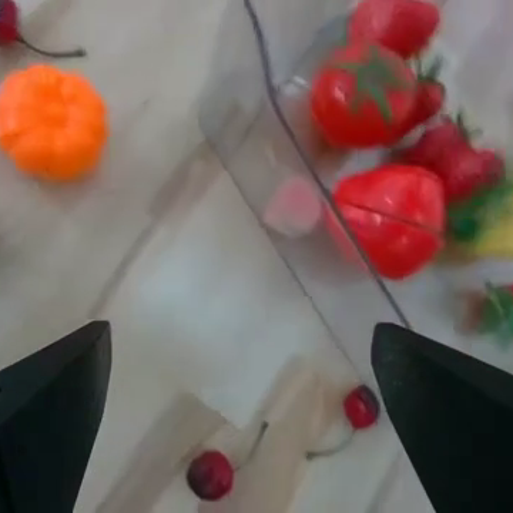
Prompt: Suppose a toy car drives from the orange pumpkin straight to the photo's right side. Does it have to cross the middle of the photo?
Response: yes

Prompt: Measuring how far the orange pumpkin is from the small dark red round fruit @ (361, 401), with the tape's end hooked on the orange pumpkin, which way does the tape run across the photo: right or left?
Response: right

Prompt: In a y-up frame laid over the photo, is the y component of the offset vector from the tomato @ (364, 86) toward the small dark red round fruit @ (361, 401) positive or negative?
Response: negative

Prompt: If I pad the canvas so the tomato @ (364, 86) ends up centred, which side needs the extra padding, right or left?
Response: right

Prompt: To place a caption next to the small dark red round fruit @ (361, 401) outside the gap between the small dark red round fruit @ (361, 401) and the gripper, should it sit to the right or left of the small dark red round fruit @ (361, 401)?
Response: right

